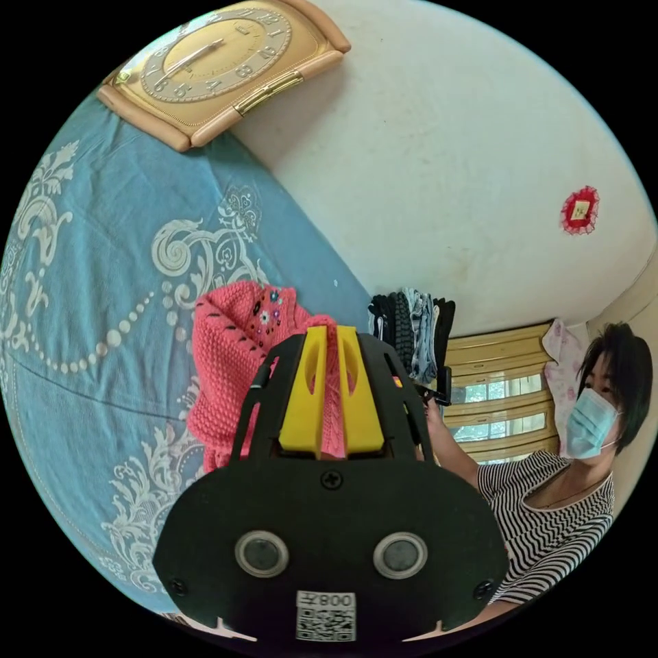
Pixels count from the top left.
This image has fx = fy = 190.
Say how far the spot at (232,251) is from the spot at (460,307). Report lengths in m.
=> 1.453 metres
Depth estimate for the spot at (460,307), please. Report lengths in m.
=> 1.225 metres
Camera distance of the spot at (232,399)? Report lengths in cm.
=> 23.7 centimetres
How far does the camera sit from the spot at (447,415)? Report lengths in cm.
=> 170.2 centimetres
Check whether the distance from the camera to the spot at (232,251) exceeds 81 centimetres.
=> no
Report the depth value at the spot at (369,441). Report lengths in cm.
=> 6.3 centimetres
